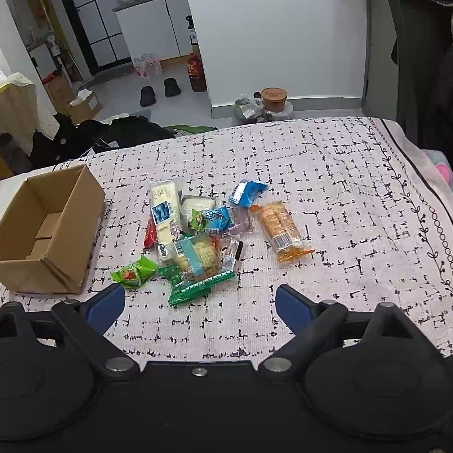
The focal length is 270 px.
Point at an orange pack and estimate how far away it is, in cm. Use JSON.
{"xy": [280, 227], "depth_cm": 34.2}
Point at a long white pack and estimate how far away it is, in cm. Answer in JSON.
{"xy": [163, 215], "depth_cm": 38.5}
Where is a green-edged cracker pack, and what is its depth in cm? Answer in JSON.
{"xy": [197, 256], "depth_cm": 32.0}
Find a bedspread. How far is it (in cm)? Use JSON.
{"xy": [336, 186], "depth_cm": 38.3}
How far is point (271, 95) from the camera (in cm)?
125.0
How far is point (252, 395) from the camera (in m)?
0.047
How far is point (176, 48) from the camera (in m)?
2.200
